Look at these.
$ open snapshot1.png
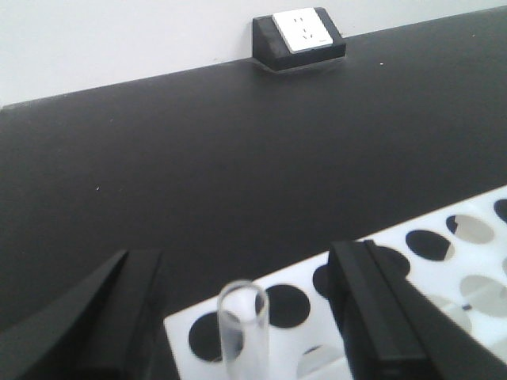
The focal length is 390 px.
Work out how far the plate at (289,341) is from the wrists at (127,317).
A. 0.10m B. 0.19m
A.
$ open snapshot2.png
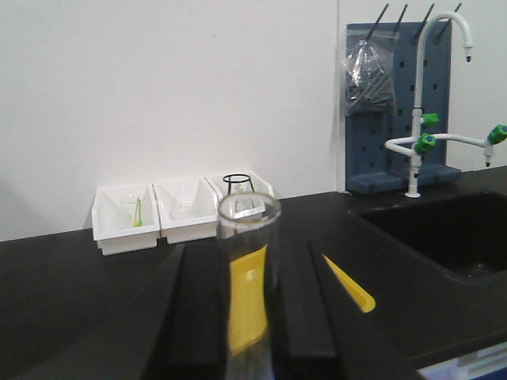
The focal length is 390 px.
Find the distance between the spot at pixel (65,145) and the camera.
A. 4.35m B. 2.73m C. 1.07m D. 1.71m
C.
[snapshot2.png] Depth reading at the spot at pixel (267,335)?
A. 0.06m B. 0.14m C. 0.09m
C.
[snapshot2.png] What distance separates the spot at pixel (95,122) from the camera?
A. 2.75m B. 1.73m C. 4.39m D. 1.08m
D.
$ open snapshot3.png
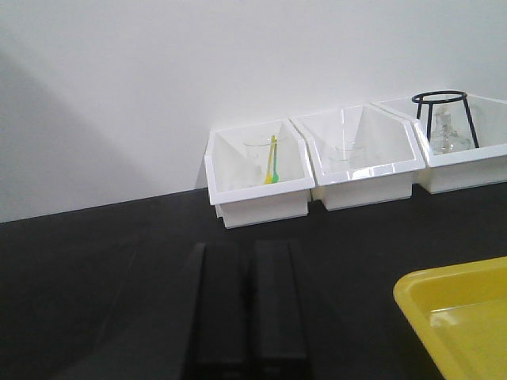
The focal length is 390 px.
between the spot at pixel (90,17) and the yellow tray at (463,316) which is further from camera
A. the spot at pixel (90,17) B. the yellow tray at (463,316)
A.
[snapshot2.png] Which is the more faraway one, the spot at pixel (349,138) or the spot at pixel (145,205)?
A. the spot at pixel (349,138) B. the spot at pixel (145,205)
A.
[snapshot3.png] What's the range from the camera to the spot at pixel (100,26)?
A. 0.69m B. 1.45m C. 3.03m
A.
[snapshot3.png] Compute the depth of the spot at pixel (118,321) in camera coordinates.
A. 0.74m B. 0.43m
B.
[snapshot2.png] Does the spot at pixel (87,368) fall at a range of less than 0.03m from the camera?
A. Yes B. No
B.
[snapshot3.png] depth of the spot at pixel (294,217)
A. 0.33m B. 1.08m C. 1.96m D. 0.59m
D.
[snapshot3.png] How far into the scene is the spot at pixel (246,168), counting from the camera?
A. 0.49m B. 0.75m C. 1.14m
B.
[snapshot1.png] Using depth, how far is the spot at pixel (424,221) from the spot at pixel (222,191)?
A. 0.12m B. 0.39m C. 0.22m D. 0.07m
C.
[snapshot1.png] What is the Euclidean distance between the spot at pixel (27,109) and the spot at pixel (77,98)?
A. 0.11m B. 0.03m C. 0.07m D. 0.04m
C.
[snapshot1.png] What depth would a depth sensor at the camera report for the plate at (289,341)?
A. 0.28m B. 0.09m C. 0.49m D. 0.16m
D.
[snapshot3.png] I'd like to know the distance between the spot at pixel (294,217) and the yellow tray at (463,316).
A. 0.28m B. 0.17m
A.
